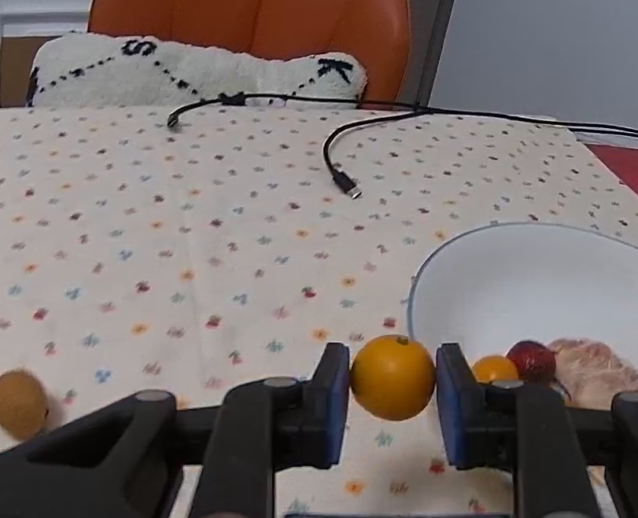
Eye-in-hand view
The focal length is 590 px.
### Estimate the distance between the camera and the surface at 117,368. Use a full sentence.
The image puts the surface at 117,368 at a depth of 24.8 centimetres.

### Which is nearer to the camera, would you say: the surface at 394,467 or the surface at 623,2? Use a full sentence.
The surface at 394,467 and the surface at 623,2 differ in depth, and the closer of them is the surface at 394,467.

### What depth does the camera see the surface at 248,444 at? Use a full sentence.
The surface at 248,444 appears at a camera distance of 8.5 centimetres.

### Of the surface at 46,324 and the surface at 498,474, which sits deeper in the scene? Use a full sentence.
Of the surface at 46,324 and the surface at 498,474, the one sitting further away is the surface at 46,324.

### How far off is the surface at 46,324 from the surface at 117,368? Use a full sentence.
The distance from the surface at 117,368 to the surface at 46,324 is 4.7 centimetres.

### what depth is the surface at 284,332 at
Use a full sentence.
Looking through the camera, the surface at 284,332 is about 28.3 centimetres away.

